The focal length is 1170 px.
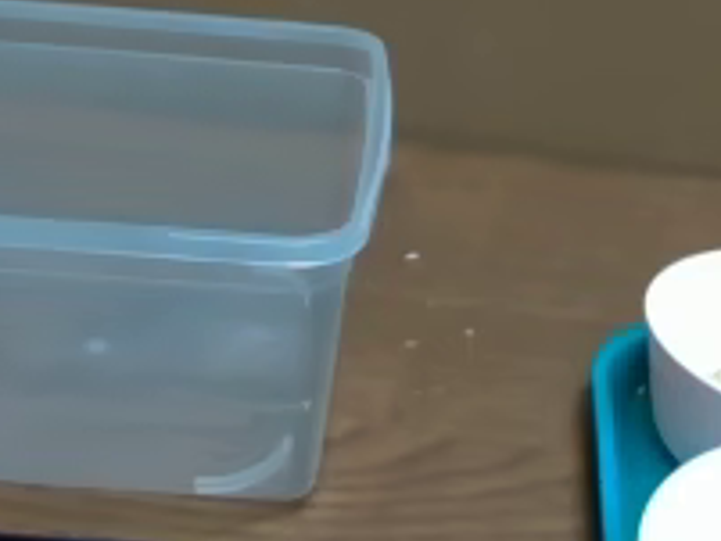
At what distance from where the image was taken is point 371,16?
23.69 inches

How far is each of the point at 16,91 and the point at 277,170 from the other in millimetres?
109

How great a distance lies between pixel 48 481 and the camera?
36.7 centimetres

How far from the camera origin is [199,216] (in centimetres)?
49.4

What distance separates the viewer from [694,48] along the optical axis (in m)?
0.58

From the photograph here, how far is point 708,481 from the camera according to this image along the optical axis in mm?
308

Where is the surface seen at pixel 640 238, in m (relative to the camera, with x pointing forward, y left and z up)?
(0.541, -0.131, 0.015)

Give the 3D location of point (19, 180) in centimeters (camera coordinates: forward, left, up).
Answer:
(49.5, 14.2, 3.7)

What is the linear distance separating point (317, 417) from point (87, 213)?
195mm

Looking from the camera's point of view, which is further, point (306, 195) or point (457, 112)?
point (457, 112)

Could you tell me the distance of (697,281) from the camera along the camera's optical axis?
16.04 inches

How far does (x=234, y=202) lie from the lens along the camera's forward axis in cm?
49.0

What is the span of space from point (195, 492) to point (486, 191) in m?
0.26

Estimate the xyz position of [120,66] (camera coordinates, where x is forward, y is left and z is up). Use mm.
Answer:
(466, 94, 81)

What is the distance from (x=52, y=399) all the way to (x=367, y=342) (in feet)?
0.46

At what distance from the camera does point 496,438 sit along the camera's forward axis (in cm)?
40.0

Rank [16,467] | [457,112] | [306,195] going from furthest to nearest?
[457,112] > [306,195] > [16,467]

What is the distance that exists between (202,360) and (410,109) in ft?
1.05

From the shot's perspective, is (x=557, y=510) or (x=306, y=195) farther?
(x=306, y=195)

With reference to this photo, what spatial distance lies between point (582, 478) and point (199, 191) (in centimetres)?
20.3

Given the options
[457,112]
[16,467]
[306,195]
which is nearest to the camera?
[16,467]

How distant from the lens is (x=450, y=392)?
42.5 centimetres
